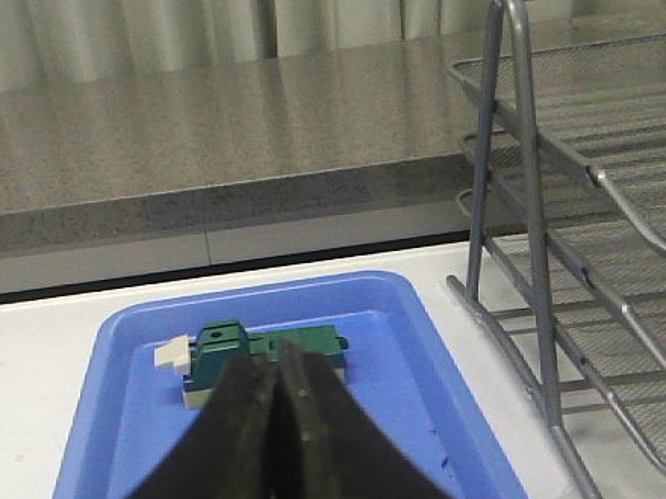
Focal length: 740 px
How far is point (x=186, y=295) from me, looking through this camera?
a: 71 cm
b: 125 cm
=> a: 71 cm
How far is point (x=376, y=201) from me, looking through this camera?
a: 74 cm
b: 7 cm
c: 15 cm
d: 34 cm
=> a: 74 cm
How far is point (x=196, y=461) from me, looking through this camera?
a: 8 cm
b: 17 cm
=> a: 8 cm
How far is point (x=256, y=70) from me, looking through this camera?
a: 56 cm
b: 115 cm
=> b: 115 cm
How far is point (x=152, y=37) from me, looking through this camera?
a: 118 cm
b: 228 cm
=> a: 118 cm
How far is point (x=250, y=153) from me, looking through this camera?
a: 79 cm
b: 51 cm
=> a: 79 cm
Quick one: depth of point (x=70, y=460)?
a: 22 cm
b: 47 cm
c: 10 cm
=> b: 47 cm
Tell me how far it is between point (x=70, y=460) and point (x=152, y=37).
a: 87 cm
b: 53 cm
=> a: 87 cm
